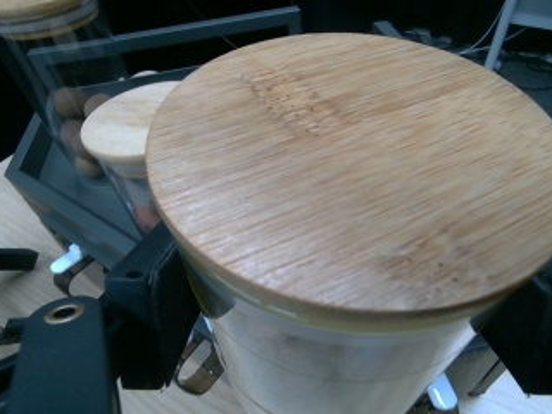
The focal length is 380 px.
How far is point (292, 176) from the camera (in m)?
0.06
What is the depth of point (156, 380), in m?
0.07
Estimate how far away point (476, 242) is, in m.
0.05
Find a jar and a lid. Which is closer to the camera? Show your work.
Jar: pixel (47, 35), depth ≈ 20.3 cm
Lid: pixel (363, 171), depth ≈ 6.2 cm
Depths: 6.2 < 20.3
Answer: lid
